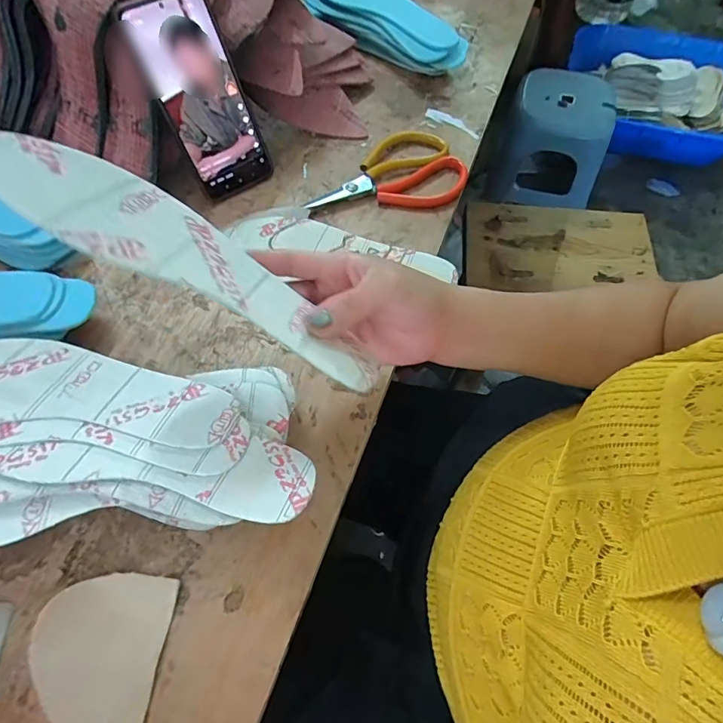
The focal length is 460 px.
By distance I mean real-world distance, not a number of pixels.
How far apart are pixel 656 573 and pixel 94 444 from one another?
320 millimetres

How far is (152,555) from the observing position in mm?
333

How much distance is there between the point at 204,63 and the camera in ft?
1.38

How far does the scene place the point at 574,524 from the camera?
0.24 meters

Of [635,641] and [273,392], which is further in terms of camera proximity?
[273,392]

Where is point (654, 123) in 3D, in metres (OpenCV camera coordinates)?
(0.913, -0.740, 1.391)

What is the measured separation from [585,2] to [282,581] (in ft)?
7.69

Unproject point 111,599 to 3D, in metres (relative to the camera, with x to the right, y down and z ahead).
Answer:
(-0.163, 0.156, 0.313)

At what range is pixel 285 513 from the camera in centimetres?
28.4

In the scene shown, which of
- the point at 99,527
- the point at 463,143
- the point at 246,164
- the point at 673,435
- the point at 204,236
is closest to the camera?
the point at 673,435

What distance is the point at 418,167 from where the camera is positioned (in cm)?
50.0

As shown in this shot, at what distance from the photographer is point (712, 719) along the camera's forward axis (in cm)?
15.2

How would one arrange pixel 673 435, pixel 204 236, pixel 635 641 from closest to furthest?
1. pixel 635 641
2. pixel 673 435
3. pixel 204 236

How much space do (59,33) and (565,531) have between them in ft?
1.76

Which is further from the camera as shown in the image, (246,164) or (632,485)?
(246,164)

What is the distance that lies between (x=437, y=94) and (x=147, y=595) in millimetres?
590

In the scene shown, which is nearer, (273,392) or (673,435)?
(673,435)

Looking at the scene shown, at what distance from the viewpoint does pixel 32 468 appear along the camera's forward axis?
30.0cm

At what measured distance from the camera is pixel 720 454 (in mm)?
189

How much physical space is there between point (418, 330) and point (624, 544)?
0.17 meters

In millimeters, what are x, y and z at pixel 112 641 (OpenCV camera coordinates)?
(-157, 178, 304)

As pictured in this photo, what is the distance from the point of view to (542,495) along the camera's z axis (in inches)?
11.95

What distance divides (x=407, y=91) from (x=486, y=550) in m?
0.52
